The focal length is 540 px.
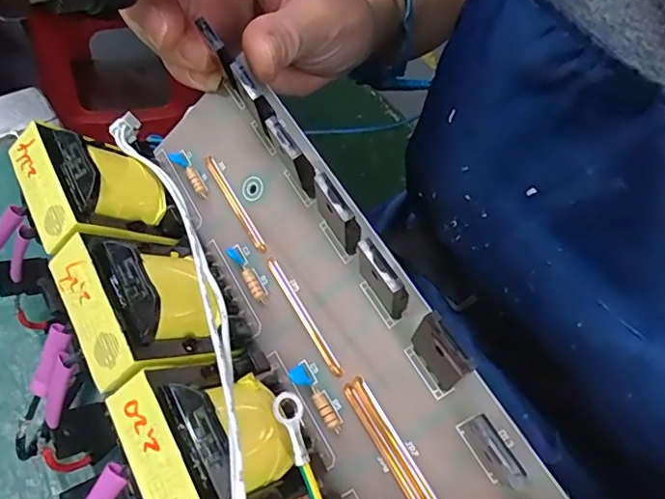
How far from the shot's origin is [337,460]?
163mm

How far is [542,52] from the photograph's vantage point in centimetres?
18.0

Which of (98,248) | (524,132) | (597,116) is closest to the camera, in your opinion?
(98,248)

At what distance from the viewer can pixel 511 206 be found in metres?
0.205

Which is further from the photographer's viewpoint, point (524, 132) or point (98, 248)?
point (524, 132)

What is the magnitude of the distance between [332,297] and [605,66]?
104 millimetres

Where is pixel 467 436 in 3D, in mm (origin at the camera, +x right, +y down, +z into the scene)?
(34, 48, 148)

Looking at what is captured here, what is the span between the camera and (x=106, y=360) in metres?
0.137

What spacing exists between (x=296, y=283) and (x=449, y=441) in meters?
0.063

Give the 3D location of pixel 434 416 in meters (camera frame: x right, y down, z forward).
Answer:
(0.026, 0.045, 0.152)

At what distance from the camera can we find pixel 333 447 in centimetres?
16.4

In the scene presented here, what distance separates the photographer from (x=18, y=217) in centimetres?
16.7

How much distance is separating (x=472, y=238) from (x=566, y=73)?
6.9cm

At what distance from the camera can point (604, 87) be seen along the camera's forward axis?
168 mm

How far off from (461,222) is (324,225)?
0.074m

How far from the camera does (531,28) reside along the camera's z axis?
182mm

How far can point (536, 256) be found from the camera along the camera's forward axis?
20.2 cm

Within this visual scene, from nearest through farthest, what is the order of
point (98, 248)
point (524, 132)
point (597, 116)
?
point (98, 248) < point (597, 116) < point (524, 132)

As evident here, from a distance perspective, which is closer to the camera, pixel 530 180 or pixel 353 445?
pixel 353 445

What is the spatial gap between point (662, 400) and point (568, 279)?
44 millimetres

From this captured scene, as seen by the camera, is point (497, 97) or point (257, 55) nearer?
point (257, 55)

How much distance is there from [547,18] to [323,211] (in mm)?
92

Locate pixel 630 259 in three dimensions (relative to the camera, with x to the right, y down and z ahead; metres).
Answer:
(0.090, 0.003, 0.180)
